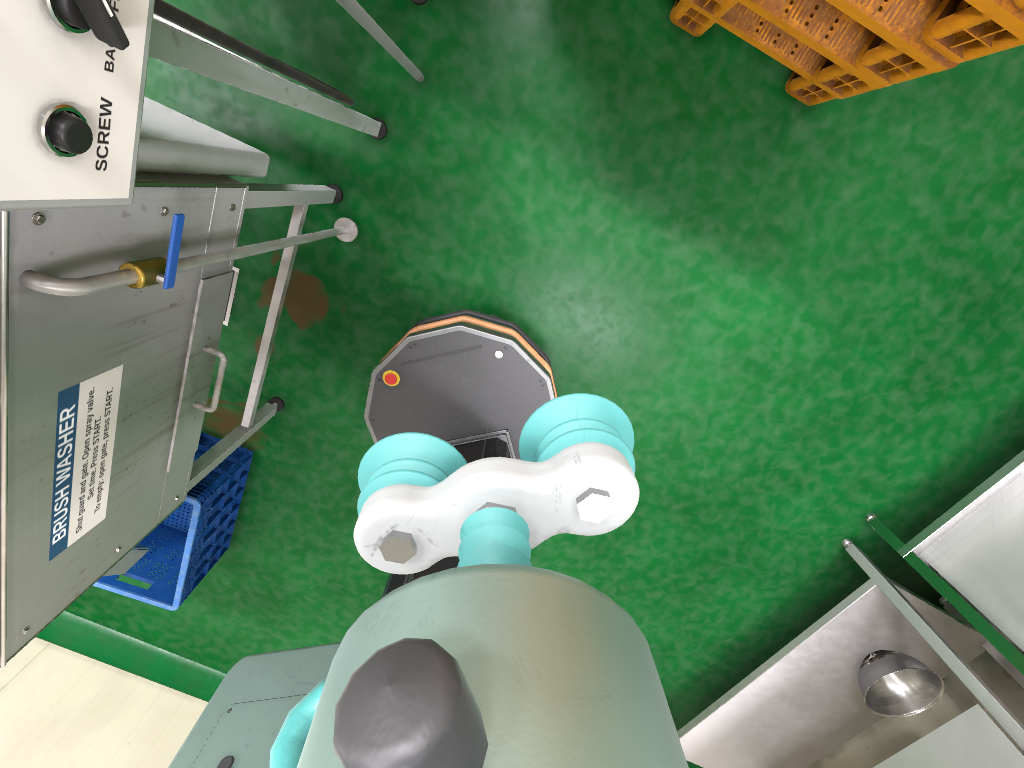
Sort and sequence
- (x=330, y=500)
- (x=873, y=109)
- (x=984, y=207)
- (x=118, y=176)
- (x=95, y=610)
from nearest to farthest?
(x=118, y=176) → (x=873, y=109) → (x=984, y=207) → (x=330, y=500) → (x=95, y=610)

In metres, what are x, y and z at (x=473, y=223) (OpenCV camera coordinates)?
(-0.113, -0.470, 1.336)

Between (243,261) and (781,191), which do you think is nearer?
(781,191)

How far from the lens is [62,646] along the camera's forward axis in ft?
6.402

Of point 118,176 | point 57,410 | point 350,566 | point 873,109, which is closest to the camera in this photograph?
point 118,176

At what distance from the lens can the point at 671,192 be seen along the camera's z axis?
1286 mm

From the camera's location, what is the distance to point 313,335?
4.880ft

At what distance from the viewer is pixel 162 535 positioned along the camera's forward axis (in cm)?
176.8

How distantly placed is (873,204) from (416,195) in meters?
1.292

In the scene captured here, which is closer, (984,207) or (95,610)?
(984,207)

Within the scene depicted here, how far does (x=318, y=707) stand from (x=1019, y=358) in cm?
213.8

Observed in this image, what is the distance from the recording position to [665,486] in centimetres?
167.1

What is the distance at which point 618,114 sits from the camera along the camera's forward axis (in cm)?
121.6

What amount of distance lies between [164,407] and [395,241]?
744 millimetres

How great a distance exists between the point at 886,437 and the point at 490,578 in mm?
1984

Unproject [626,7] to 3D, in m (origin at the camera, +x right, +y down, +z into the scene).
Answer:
(0.283, -0.930, 1.127)

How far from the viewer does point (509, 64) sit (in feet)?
3.873

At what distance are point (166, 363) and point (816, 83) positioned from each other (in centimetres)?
149.9

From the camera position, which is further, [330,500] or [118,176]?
[330,500]

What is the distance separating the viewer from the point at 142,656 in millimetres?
2064

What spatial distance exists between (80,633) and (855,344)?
3.282 m

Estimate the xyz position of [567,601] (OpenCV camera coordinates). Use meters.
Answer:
(0.007, 0.029, 0.061)

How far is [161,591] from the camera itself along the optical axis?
159.7cm
